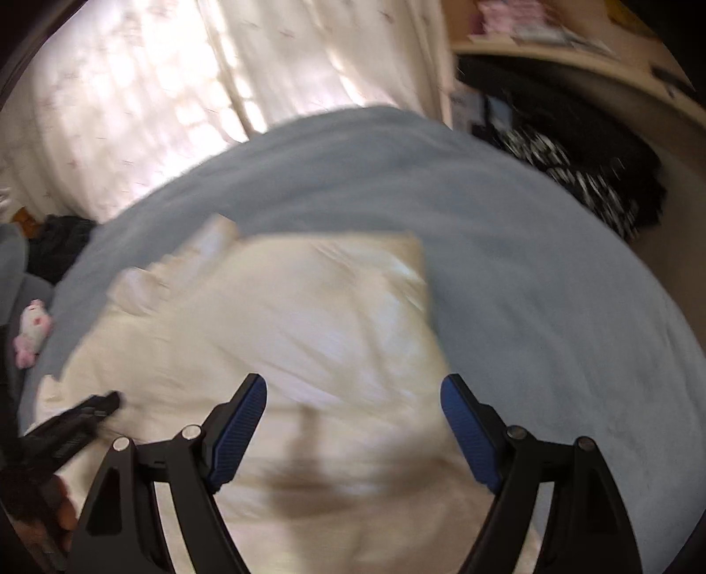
whether point x=179, y=410 is farther from the viewer than point x=155, y=353
No
depth from camera for point x=351, y=530
[inches]
4.4 inches
Point x=341, y=504 — depth? [inches]
4.8 inches
Please tell me the depth of point x=343, y=371 as seen from the camera. [inches]
7.0 inches
depth check: point x=286, y=472 beyond point x=493, y=275?
No
